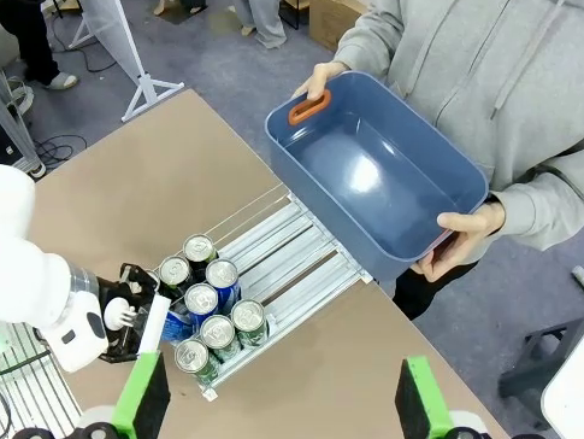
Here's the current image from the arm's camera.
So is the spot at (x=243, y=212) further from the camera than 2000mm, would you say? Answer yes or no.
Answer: no
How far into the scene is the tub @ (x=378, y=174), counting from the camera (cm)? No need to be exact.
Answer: 69cm
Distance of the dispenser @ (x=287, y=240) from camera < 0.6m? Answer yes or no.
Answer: no
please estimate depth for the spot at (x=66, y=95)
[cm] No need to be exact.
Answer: 227cm
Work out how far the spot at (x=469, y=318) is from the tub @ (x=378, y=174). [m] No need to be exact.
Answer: 1.26m
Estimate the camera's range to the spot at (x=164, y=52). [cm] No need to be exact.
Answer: 242cm
